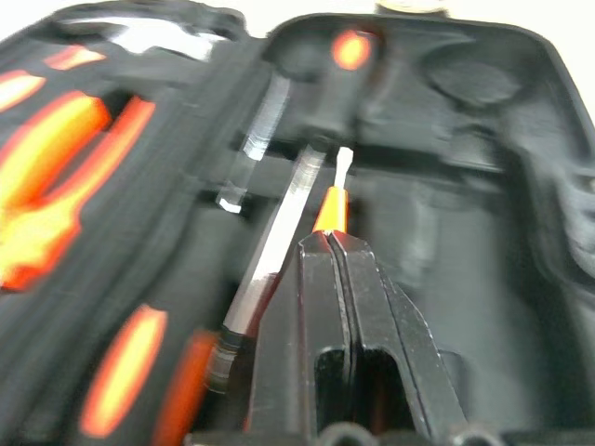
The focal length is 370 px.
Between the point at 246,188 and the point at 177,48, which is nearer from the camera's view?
the point at 246,188

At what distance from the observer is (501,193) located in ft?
0.432

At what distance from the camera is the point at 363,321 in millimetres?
65

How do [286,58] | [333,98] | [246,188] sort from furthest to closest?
[286,58], [333,98], [246,188]

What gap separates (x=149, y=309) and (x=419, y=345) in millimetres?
75

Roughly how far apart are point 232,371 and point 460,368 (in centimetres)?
6.3

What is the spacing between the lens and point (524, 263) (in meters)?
0.114

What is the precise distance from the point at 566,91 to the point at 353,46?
3.77 inches

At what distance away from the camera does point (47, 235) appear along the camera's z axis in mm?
119

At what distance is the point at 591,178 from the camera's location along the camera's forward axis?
0.112 metres

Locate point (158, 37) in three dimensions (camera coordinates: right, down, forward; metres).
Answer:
(-0.079, -0.108, 0.208)

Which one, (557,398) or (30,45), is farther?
(30,45)

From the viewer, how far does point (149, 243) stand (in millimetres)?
116

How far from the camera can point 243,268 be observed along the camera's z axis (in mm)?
115

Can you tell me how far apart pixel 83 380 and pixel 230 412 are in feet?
0.127

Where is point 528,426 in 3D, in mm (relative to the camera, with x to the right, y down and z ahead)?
(58, 50, 90)

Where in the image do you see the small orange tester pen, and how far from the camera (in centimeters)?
(332, 209), 12.1 centimeters

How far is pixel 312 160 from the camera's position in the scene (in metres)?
0.140
